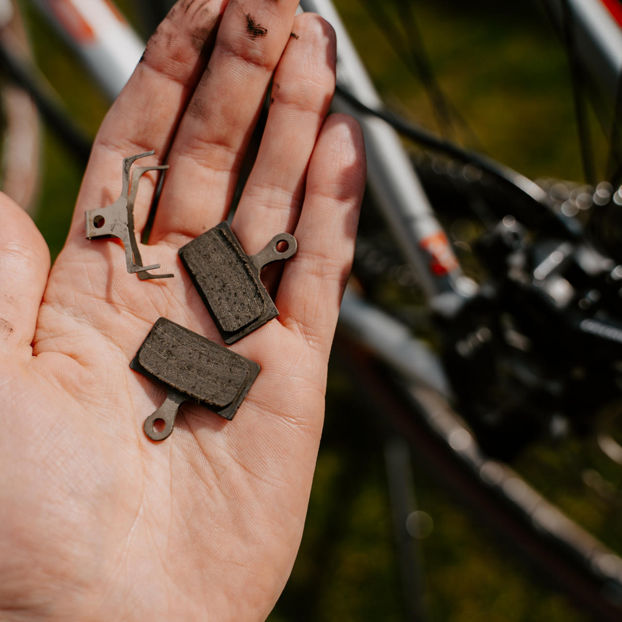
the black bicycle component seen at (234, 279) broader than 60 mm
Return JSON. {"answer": false}
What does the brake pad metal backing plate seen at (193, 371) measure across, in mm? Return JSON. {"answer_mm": 27}
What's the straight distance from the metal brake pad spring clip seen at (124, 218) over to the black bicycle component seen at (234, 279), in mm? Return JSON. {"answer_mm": 30}
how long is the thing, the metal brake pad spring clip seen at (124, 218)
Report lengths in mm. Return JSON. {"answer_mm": 28}
